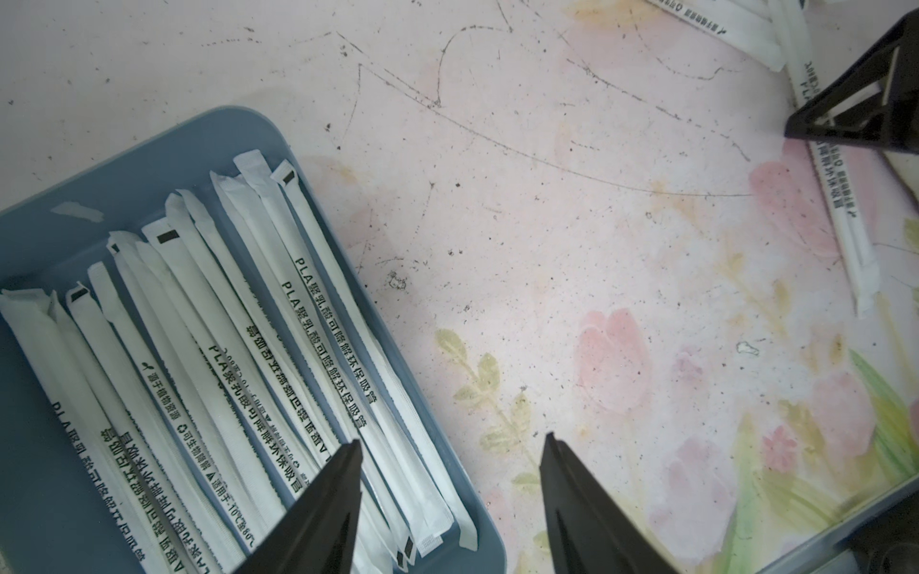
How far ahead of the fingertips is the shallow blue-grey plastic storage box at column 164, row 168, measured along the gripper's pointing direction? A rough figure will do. 11 centimetres
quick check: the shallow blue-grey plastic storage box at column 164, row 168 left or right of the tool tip Left
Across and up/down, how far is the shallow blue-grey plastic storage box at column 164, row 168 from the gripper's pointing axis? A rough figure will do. Left: 15 centimetres, then up: 6 centimetres
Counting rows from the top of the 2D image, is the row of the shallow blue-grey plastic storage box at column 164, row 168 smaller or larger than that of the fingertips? Smaller
